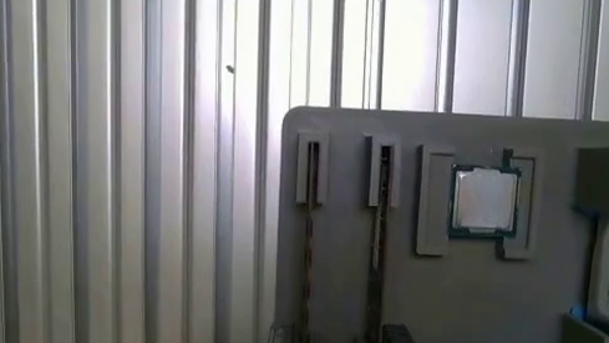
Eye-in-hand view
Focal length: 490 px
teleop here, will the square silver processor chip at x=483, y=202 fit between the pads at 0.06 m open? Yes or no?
Yes.
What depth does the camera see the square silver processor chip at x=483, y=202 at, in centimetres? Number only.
25.4
